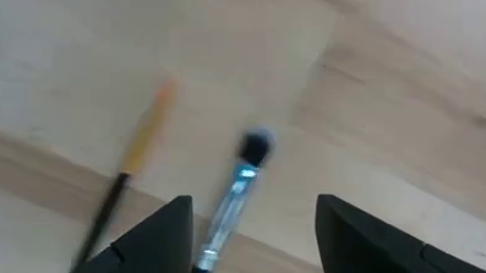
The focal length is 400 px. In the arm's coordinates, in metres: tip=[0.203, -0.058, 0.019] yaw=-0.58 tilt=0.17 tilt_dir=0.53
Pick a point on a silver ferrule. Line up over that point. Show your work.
Silver ferrule: pixel (238, 195)
Where the gripper would land: (248, 179)
Gap right in the picture ≈ -0.003 m
Gap up in the picture ≈ -0.006 m
Picture right, in the arm's axes = (cos(yaw), sin(yaw)) = (cos(-0.58), sin(-0.58)) = (0.836, -0.548)
Picture up, in the arm's axes = (-sin(yaw), cos(yaw)) = (0.548, 0.836)
Move = gap right · picture right + gap up · picture up = -0.003 · (0.836, -0.548) + (-0.006) · (0.548, 0.836) = (-0.006, -0.003) m
Target = tip + move = (0.203, -0.058) + (-0.006, -0.003) = (0.197, -0.061) m
Length of the move = √((-0.006)² + (-0.003)²) = 0.007 m
Lined up before moving (within 0.02 m)? 0.007 < 0.02, so yes
